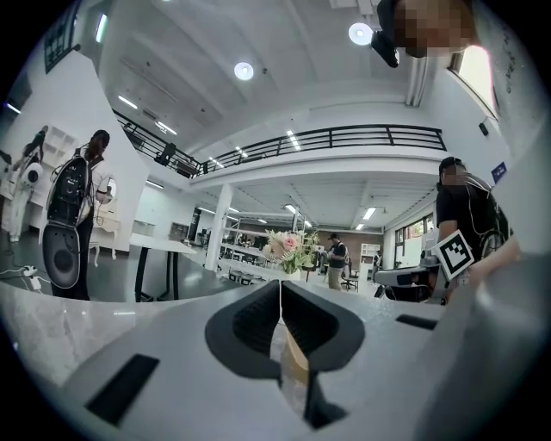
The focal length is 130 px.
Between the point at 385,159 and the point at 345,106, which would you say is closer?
the point at 385,159

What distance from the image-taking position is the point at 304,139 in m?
2.770

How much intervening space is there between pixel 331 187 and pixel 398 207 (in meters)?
2.442

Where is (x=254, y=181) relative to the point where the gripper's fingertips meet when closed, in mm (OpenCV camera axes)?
(-562, -905, 2861)

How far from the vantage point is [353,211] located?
4.177m

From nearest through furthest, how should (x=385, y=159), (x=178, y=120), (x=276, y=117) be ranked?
(x=385, y=159) < (x=276, y=117) < (x=178, y=120)

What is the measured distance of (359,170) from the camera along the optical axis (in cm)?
187.8

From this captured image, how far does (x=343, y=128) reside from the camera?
2.342 meters

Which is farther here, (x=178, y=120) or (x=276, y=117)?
(x=178, y=120)

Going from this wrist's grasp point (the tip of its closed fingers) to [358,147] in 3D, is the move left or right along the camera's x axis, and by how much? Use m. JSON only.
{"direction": "right", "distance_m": 1.395}

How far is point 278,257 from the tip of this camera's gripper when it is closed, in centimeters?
27.8

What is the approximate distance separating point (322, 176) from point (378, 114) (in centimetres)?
245.8

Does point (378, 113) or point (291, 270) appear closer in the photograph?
point (291, 270)

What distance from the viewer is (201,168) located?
490.1 cm

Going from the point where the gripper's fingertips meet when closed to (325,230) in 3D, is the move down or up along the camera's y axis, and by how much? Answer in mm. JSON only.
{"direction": "down", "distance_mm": 554}

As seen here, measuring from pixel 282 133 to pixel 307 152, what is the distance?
3.219 meters

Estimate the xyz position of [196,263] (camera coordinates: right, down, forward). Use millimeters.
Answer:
(-2259, 1300, 3160)

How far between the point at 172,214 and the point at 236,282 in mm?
4542

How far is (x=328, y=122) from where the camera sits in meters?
2.889

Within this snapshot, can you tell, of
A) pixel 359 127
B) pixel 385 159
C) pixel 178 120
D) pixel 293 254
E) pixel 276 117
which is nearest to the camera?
pixel 293 254

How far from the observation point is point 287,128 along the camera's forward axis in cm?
442.8

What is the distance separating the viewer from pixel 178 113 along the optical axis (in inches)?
157.65

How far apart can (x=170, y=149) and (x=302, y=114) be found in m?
4.914

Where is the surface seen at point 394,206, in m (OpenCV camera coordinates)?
(3.591, -0.341, 3.201)

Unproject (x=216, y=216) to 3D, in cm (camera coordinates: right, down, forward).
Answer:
(-158.1, -2.0, 316.0)

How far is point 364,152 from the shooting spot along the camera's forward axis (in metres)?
1.820

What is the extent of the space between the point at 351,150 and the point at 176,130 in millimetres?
7915
